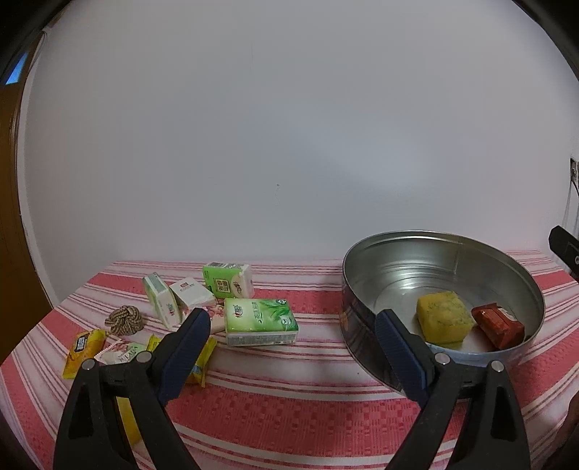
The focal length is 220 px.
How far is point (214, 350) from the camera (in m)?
0.20
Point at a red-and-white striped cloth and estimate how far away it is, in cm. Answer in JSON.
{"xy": [300, 405], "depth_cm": 14.1}
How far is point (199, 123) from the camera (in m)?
0.33
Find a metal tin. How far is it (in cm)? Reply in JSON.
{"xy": [387, 270], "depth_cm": 29.4}
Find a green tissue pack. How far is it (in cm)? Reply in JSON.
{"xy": [254, 322], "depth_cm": 20.0}
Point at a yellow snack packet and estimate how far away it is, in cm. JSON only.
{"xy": [198, 372], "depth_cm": 16.2}
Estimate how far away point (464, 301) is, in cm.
22.6
